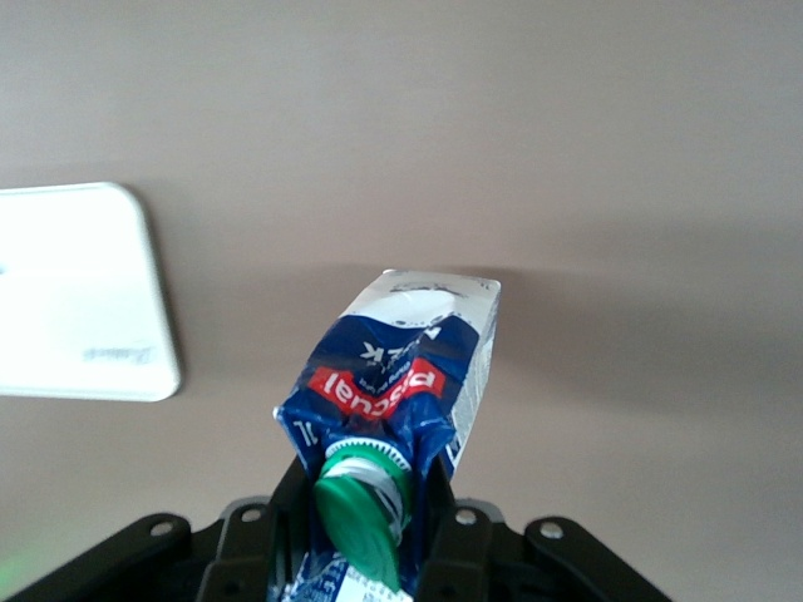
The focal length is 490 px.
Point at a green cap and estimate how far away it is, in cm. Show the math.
Pixel: (364, 489)
Endpoints: (352, 566), (369, 443)
Apparent size = sqrt((369 - 352)^2 + (566 - 443)^2) = 124 px
Physical size ≈ 3.5 cm
Distance = focal length * physical size / apparent size = 490 * 3.5 / 124 = 13.8 cm
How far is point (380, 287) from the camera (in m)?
0.244
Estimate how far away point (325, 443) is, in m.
0.138
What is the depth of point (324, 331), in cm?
43.9
